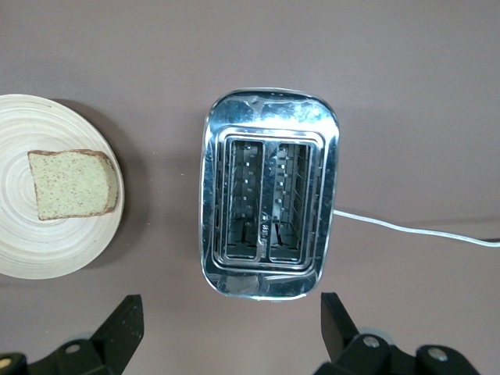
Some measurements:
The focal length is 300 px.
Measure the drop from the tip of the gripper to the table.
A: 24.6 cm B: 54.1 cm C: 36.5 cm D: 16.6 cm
C
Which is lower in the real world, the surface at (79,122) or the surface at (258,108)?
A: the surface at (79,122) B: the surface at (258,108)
A
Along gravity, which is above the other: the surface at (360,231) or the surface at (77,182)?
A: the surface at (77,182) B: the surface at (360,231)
A
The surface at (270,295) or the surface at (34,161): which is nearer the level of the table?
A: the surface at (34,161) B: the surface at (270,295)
A
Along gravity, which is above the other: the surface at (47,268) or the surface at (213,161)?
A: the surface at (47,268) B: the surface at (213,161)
B
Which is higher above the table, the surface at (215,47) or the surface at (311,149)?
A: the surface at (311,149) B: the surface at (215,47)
A
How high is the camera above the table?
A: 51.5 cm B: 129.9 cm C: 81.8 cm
A
